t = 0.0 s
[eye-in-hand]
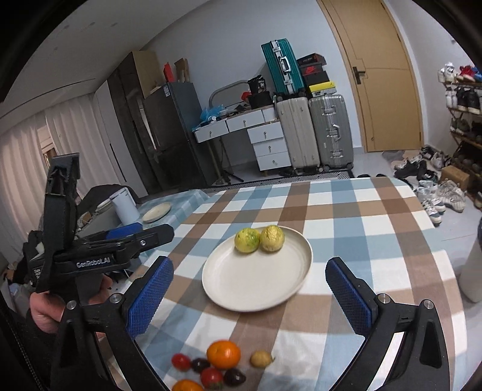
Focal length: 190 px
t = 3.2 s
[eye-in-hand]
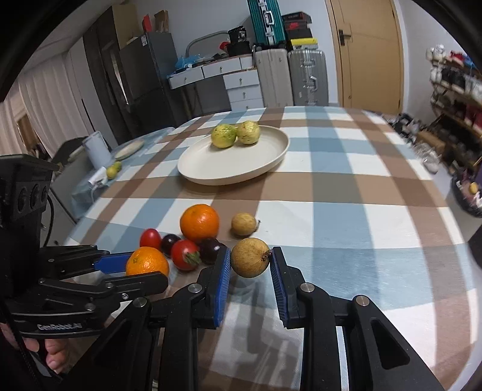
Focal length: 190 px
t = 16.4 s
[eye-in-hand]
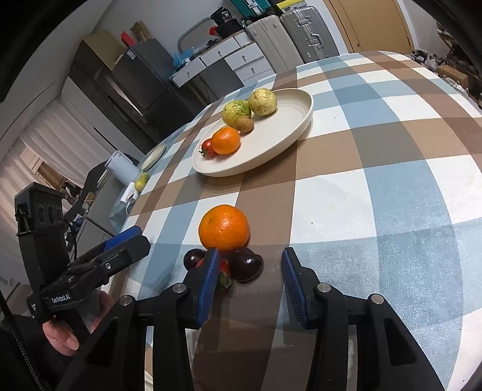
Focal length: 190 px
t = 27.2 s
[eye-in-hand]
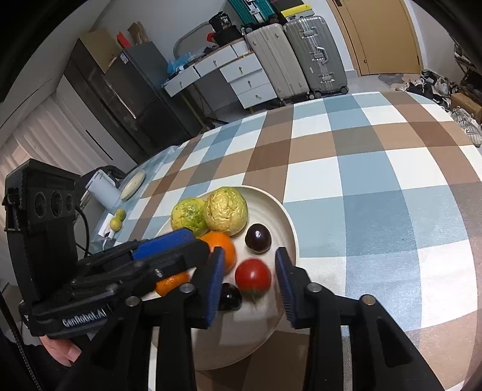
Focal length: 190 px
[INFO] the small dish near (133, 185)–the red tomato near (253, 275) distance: 91.1 cm.
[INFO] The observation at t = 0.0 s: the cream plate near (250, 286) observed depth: 29.2 cm.
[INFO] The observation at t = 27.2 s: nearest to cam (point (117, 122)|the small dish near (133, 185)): The small dish near (133, 185).
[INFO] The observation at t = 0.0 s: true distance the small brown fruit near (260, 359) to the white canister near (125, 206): 118.0 cm.
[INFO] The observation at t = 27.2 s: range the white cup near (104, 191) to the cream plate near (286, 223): 113.5 cm.
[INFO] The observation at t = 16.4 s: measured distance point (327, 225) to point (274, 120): 19.4 cm.
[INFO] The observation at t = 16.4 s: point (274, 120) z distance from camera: 25.6 cm.
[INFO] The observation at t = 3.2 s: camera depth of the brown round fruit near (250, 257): 11.8 cm.
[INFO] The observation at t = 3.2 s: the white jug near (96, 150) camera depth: 80.6 cm.
